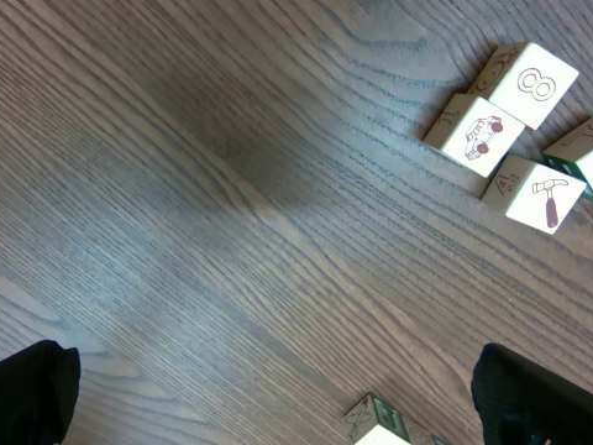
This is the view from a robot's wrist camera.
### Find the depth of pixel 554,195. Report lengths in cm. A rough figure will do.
22 cm

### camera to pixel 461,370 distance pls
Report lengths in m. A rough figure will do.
0.29 m

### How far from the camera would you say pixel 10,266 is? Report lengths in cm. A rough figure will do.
25 cm

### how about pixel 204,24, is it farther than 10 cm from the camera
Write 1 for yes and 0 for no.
1

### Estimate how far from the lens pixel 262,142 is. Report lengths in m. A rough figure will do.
0.23 m

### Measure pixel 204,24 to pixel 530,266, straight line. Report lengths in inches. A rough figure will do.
10 in

